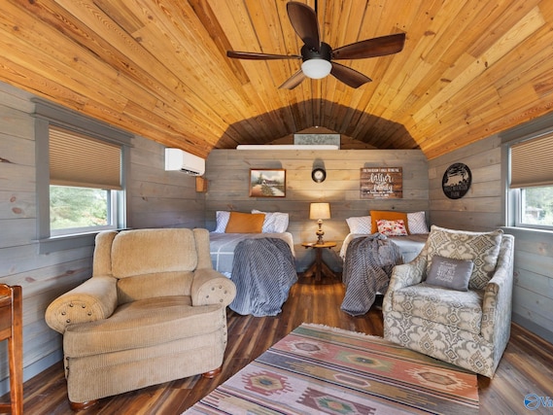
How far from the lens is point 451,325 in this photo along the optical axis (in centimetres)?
198

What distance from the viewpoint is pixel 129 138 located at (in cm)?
296

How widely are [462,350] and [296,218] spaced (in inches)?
123

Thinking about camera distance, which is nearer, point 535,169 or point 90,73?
point 90,73

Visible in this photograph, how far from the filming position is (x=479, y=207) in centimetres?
333

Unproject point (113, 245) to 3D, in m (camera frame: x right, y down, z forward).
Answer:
(-1.32, 0.31, 2.24)

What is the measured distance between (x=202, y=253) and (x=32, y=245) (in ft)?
3.86

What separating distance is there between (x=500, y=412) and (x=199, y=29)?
320 cm

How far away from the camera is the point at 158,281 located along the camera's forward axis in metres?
2.25

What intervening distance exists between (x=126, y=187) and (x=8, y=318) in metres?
1.81

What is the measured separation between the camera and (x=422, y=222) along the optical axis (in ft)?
14.3

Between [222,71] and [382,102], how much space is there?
2136 mm

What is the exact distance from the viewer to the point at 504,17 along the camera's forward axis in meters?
1.82

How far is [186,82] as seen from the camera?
2809mm

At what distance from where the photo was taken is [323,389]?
5.77 ft

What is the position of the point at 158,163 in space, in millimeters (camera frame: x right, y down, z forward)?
(-1516, -563, 3591)

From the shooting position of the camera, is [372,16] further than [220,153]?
No

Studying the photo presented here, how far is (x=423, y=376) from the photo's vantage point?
6.19 feet

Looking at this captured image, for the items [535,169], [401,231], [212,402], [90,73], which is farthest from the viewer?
[401,231]

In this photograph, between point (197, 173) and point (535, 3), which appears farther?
point (197, 173)

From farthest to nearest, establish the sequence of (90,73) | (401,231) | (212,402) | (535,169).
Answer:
(401,231)
(535,169)
(90,73)
(212,402)

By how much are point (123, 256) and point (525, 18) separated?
322 cm

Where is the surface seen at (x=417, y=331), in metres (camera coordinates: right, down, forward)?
(1.07, 0.95, 2.16)
